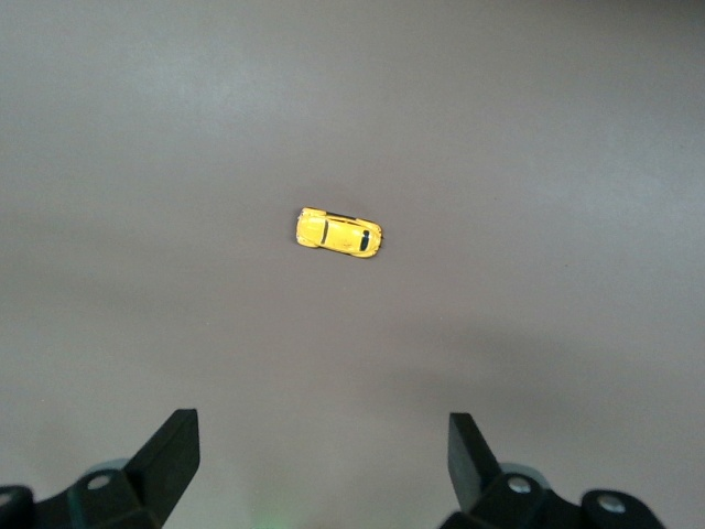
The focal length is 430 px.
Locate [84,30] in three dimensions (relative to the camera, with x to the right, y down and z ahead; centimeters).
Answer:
(-33.2, -28.9, 51.7)

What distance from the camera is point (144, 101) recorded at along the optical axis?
1.739 feet

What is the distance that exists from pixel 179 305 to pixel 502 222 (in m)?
0.44

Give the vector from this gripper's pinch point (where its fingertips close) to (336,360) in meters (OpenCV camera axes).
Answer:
(-0.015, 0.070, 0.419)

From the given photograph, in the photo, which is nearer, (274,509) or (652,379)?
(652,379)

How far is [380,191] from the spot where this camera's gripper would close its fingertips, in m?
0.41

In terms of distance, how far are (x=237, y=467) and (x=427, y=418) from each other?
0.939 ft

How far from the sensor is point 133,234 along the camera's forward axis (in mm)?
560

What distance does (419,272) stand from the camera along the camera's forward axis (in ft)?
1.83

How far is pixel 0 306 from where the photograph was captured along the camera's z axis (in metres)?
0.58

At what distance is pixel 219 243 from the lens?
1.835 ft

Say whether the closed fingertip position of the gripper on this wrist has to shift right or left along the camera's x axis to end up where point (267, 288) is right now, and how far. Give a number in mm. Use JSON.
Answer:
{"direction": "left", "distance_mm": 107}

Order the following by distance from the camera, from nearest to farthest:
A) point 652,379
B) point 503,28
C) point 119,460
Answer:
point 503,28 → point 652,379 → point 119,460

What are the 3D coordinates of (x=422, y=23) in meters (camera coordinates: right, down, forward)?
(0.080, -0.289, 0.504)

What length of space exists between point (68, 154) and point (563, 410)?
29.21 inches

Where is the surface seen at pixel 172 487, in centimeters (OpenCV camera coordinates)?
(-5.6, 6.8, 12.9)

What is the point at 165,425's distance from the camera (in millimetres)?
134

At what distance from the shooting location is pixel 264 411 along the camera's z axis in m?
0.60

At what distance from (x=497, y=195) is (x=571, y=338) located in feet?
0.71

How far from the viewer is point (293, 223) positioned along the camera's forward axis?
0.55 meters

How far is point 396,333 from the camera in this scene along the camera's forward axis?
22.58 inches

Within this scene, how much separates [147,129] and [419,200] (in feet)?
1.17

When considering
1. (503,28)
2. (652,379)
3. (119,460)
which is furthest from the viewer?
(119,460)

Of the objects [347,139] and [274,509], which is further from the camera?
[274,509]

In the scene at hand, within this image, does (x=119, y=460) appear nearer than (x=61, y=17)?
No

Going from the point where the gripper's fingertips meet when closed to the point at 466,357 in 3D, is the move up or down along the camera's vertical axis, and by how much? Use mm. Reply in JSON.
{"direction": "down", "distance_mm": 64}

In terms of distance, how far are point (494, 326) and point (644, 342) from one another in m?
0.20
